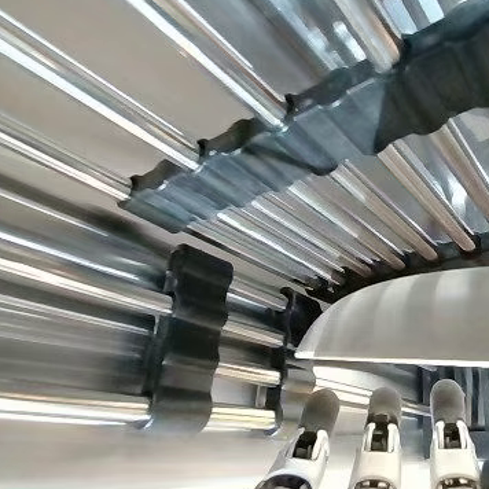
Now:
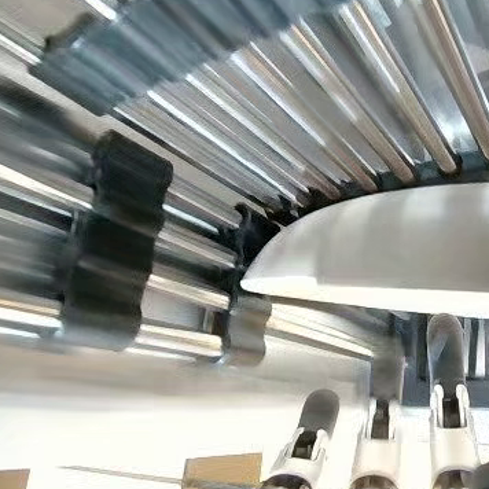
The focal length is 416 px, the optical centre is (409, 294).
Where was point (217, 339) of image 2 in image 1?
[272, 414]
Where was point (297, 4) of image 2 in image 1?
[344, 153]
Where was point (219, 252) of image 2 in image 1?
[269, 333]
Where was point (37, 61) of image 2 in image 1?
[126, 197]
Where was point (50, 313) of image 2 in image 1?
[141, 408]
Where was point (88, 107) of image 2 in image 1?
[166, 227]
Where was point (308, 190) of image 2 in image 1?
[343, 269]
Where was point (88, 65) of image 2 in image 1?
[170, 199]
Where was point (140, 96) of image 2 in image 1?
[210, 218]
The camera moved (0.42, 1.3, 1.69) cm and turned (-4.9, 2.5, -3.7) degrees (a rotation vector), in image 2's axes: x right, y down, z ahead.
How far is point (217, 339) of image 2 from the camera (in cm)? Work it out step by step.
Match in image 1: (272, 414)
Lens distortion: small
With the camera's turn undone = (272, 414) rotated by (4.9, -2.5, 3.7) degrees = (248, 368)
Shift in x = 248 − 217 = 31 px
Pixels from centre = 248 − 409 = -161 px
Depth = (focal length × move right − pixels from centre × move ahead) ÷ shift = (416 × 0.42 − (-161) × 1.69) ÷ 31 = (174.72 − (-272.09)) ÷ 31 = 446.81 ÷ 31 = 14.4 cm
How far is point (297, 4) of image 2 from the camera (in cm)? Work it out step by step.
Match in image 1: (344, 153)
Lens distortion: small
With the camera's turn undone = (344, 153) rotated by (4.9, -2.5, 3.7) degrees = (334, 106)
Shift in y = 106 − 4 = 102 px
Pixels from centre = 106 − 294 = -188 px
Depth = (focal length × move down − pixels from centre × move ahead) ÷ shift = (416 × 1.3 − (-188) × 1.69) ÷ 102 = (540.8 − (-317.72)) ÷ 102 = 858.52 ÷ 102 = 8.4 cm
